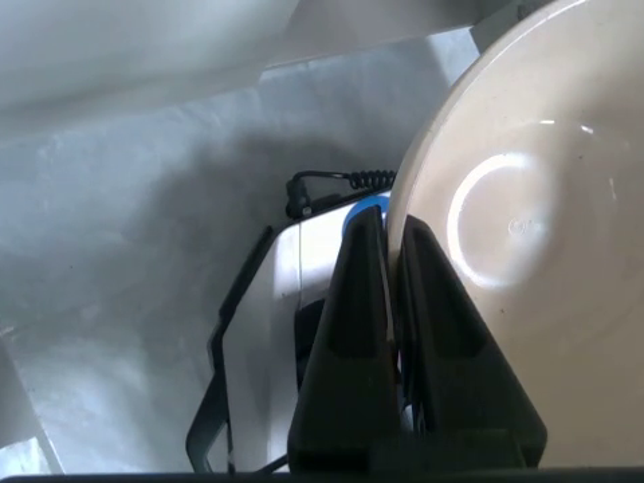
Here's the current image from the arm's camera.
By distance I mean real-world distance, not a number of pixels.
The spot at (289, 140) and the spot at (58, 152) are 31.9 centimetres apart.
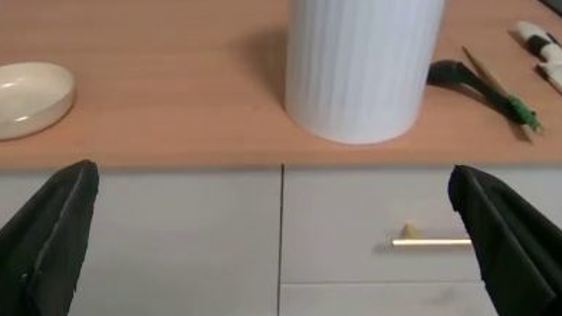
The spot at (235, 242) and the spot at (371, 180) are 17.4 centimetres apart.
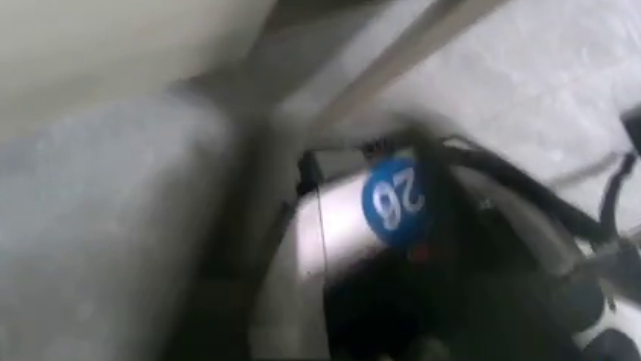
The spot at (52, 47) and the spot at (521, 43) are 87.2 centimetres apart.
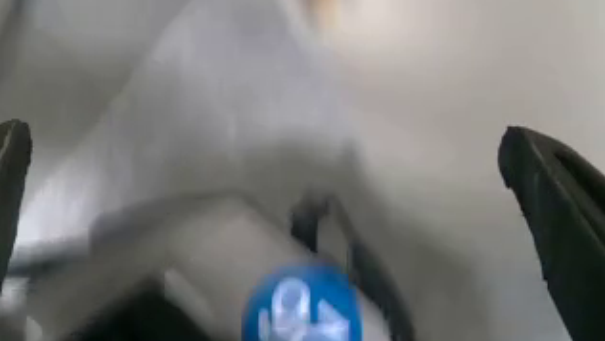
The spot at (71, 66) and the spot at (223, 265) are 40.9 centimetres apart.
